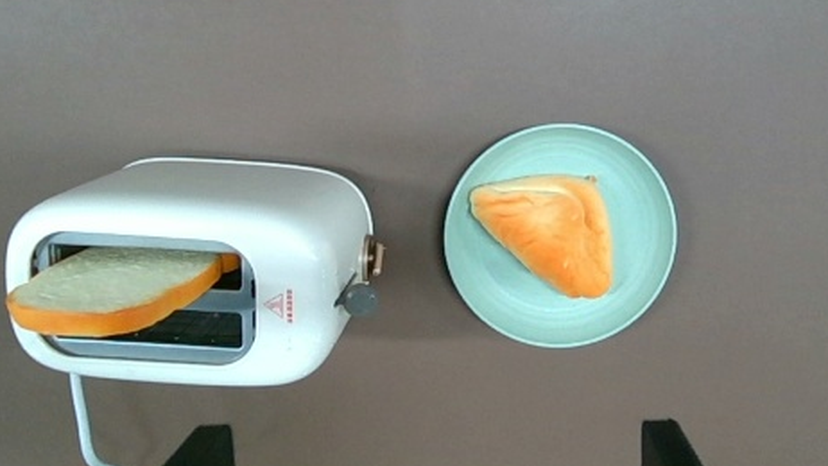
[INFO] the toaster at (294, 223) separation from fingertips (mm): 334
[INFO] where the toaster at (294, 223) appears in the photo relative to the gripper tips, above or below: above
